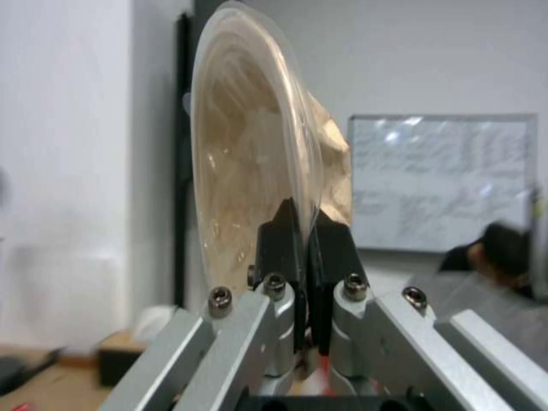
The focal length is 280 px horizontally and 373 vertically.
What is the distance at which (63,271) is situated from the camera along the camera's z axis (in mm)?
837

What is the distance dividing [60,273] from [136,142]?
0.404m

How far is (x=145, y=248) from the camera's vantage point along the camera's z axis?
31.52 inches

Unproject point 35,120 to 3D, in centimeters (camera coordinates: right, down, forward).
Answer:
(-72.9, -19.2, 82.6)

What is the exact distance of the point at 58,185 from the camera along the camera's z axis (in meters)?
0.826

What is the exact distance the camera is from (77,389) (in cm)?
63.5

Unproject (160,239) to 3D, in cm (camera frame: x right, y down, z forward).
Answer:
(-36.0, 8.1, 85.9)

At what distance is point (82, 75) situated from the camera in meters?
0.791

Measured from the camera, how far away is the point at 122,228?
2.599 ft

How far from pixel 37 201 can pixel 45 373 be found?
0.394 meters

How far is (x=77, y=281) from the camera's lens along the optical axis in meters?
0.830

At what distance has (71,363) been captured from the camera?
0.731 metres

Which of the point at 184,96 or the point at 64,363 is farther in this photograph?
the point at 184,96

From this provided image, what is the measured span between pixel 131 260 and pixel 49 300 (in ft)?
1.104

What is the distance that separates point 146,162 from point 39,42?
1.383 ft

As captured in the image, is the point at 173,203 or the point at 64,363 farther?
the point at 173,203

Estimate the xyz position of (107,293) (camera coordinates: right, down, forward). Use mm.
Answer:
(-495, 196, 806)

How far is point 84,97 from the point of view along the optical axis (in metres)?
0.794

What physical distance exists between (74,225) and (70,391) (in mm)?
362

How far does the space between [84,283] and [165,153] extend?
0.383 metres
